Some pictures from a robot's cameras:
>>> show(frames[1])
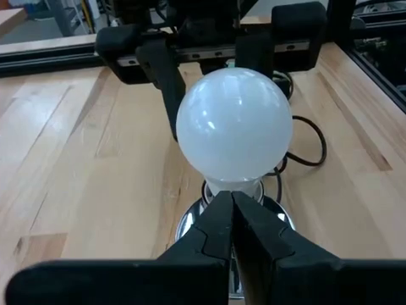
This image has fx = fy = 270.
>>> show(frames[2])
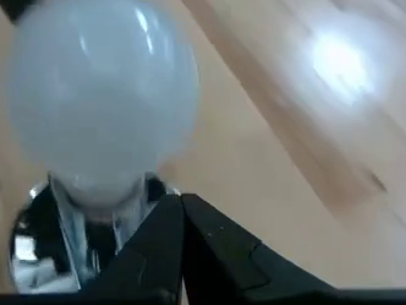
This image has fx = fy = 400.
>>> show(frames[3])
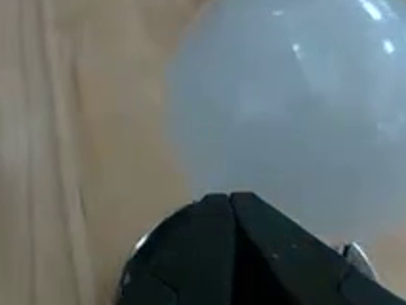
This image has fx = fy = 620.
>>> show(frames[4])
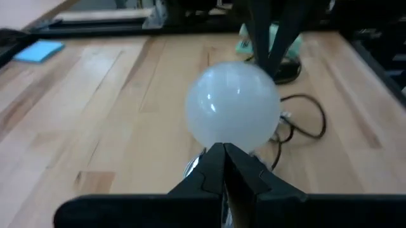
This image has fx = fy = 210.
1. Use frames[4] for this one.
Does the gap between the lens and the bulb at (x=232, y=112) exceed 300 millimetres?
no
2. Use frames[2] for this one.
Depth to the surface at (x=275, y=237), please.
~237 millimetres
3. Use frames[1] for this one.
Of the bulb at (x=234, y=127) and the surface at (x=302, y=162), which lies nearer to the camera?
the bulb at (x=234, y=127)
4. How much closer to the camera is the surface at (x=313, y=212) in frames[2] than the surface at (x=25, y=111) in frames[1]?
169 millimetres
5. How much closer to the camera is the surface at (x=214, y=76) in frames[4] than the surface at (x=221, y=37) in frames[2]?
207 millimetres
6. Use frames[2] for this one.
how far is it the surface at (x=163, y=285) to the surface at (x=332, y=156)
~237 millimetres
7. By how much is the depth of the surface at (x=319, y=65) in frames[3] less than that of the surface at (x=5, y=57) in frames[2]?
164 millimetres
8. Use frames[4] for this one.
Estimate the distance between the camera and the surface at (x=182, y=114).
~305 millimetres
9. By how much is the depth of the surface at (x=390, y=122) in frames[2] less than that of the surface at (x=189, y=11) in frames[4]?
161 millimetres
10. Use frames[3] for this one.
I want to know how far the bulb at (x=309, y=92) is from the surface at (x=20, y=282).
~159 millimetres
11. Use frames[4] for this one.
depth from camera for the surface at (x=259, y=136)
~128 millimetres
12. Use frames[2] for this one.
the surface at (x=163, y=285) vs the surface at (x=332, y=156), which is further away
the surface at (x=332, y=156)
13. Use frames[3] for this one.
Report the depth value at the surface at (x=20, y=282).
~238 millimetres
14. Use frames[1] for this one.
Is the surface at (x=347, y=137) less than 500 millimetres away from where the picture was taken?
yes
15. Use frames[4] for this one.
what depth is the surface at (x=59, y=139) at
~283 millimetres
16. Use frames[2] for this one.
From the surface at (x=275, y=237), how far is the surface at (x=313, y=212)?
~31 millimetres
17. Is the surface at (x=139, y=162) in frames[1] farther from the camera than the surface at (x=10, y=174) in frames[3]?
yes
